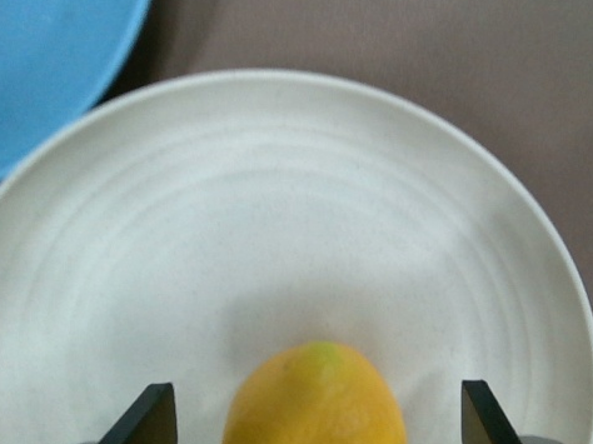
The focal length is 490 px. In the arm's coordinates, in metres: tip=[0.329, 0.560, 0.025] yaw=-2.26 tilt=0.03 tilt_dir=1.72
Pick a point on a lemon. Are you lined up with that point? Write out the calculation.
Lemon: at (313, 429)
Going straight down, the gripper lands at: (319, 389)
Offset right in the picture ≈ 0.000 m
Offset up in the picture ≈ -0.004 m
Picture right, in the arm's axes = (cos(yaw), sin(yaw)) = (cos(-2.26), sin(-2.26)) = (-0.636, -0.772)
Picture up, in the arm's axes = (-sin(yaw), cos(yaw)) = (0.772, -0.636)
Move = offset right × picture right + offset up × picture up = 0.000 × (-0.636, -0.772) + (-0.004) × (0.772, -0.636) = (-0.003, 0.003) m
Target = tip + move = (0.329, 0.560) + (-0.003, 0.003) = (0.326, 0.563) m
Distance to move = √((-0.003)² + 0.003²) = 0.004 m
Lined up (within 0.02 m)? 0.004 < 0.02, so yes
